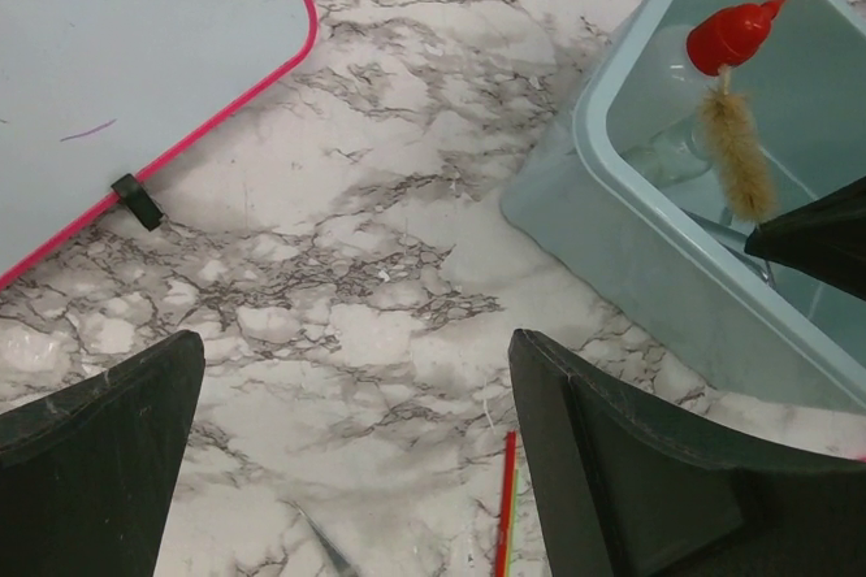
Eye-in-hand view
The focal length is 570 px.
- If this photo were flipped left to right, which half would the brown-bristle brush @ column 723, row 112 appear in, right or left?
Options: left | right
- left
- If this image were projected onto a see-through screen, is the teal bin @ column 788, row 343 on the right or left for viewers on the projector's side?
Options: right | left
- right
